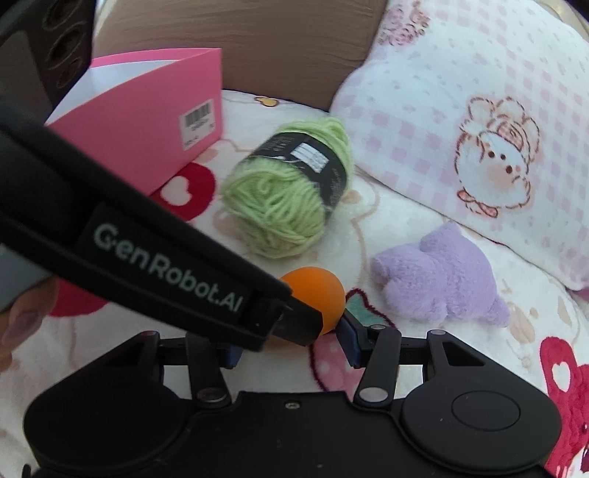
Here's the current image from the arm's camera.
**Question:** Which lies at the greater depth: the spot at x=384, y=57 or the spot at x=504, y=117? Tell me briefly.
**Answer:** The spot at x=384, y=57 lies farther out.

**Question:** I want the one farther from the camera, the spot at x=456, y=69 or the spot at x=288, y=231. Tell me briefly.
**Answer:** Looks like the spot at x=456, y=69.

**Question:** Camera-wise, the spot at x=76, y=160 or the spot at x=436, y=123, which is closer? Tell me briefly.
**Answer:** The spot at x=76, y=160.

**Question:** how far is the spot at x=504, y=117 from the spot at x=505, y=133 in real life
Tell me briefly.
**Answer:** Close to 19 millimeters.

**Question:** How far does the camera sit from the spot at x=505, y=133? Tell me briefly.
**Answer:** The spot at x=505, y=133 sits about 195 millimeters away.

